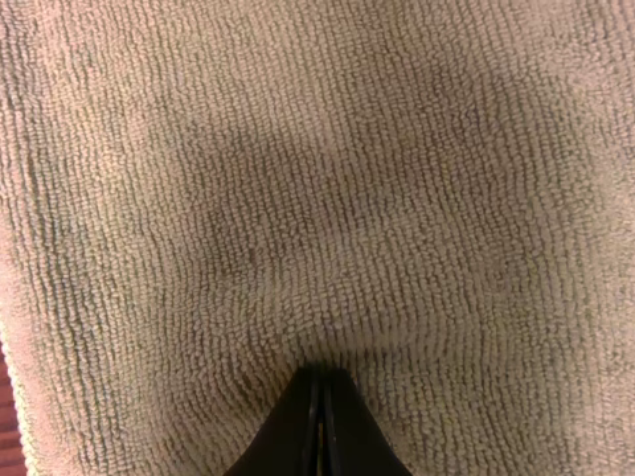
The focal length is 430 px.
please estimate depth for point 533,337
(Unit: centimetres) 9.0cm.
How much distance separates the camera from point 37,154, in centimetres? About 9.9cm.
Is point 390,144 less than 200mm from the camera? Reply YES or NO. YES
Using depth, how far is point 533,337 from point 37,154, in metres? ~0.118m
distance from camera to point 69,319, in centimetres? Its depth is about 10.0cm.
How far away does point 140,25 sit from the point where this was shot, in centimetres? I'd say 9.7cm.
